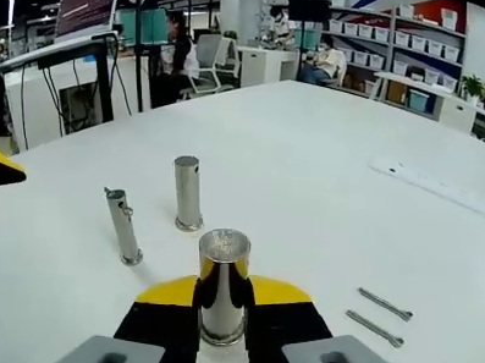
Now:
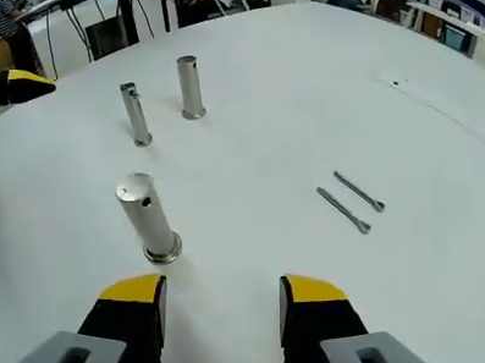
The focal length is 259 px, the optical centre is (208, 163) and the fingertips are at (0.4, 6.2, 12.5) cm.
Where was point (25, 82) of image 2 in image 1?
out of view
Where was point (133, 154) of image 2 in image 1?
[120, 274]
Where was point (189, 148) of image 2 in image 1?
[187, 269]
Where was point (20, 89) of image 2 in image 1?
out of view
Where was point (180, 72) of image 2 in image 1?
[177, 175]
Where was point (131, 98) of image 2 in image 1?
[120, 211]
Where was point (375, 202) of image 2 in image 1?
[403, 312]
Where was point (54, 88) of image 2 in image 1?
[24, 176]
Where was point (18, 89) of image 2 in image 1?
out of view
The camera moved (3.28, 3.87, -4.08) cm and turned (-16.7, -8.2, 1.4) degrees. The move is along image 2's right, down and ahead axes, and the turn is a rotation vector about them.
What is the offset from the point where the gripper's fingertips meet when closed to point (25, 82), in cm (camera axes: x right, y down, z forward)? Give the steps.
Same point in image 1: out of view, so can't triangulate
Estimated depth ≈ 17.1 cm
Right of the camera ≈ -15.6 cm
Down from the camera ≈ -6.8 cm
From the fingertips = (right, down, depth) − fingertips = (-15.6, -6.8, 17.1) − (0.4, 6.2, 12.5) = (-16.0, -13.0, 4.6) cm
Between the fingers? no
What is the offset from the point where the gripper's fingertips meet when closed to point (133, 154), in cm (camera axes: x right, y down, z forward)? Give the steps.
Same point in image 1: (120, 274)
Lens distortion: too large to triangulate
Estimated depth ≈ 23.9 cm
Right of the camera ≈ -7.1 cm
Down from the camera ≈ -0.8 cm
From the fingertips = (right, down, depth) − fingertips = (-7.1, -0.8, 23.9) − (0.4, 6.2, 12.5) = (-7.5, -7.0, 11.4) cm
Between the fingers? no
